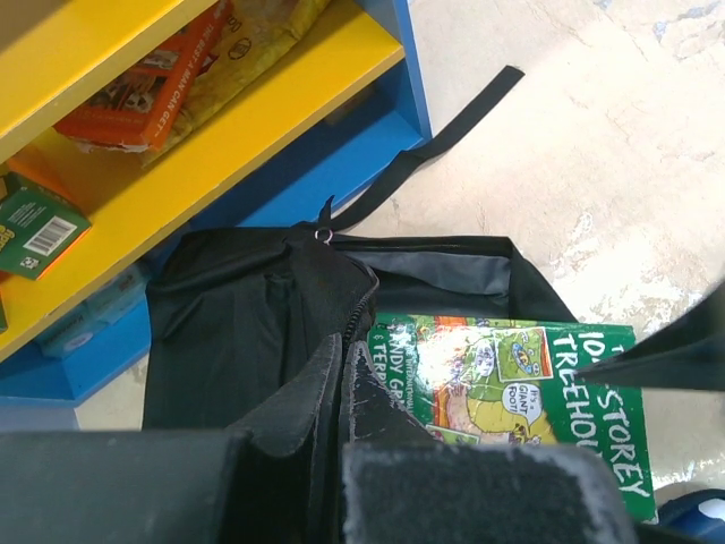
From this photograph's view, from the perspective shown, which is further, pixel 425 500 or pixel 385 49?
pixel 385 49

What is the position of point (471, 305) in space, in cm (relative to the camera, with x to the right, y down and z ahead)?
(8.5, 2.5, 36.9)

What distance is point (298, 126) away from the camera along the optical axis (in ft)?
1.216

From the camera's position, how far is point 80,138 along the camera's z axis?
14.43 inches

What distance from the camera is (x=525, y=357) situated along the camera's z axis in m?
0.328

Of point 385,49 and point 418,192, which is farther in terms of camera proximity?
point 418,192

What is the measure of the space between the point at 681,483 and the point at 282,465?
1.378 feet

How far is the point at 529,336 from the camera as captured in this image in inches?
13.11

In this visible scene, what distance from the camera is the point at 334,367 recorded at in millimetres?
112

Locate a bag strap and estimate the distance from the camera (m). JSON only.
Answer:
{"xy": [441, 136], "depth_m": 0.496}

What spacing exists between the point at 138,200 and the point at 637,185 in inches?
18.31

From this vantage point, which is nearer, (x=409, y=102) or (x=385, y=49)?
(x=385, y=49)

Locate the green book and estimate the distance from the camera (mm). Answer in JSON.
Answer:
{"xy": [511, 385], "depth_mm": 323}

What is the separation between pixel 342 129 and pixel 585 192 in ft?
0.897

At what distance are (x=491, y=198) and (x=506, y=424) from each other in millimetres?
238

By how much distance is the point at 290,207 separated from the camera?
1.648 feet

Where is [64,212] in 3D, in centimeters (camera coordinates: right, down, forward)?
(-25.4, -5.2, 36.3)

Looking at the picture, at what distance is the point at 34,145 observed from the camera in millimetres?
432

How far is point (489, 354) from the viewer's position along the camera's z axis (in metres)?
0.335
